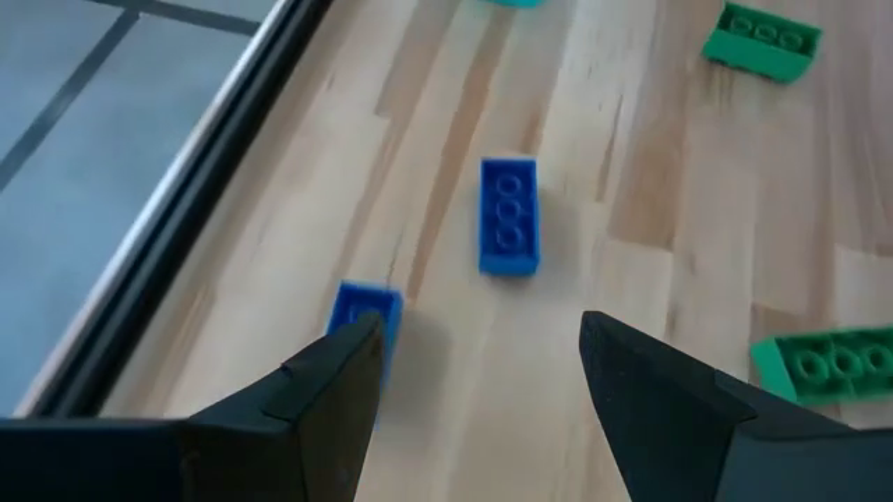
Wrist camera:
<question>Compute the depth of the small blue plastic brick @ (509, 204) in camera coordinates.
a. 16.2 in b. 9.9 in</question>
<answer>b. 9.9 in</answer>
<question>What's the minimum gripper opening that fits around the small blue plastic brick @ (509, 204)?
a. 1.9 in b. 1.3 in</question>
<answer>b. 1.3 in</answer>
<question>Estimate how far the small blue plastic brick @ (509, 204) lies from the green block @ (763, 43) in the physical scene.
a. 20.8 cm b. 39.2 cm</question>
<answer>a. 20.8 cm</answer>
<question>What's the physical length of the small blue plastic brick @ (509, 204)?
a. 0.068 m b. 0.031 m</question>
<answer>a. 0.068 m</answer>
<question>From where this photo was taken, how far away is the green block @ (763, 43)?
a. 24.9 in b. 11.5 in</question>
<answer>b. 11.5 in</answer>
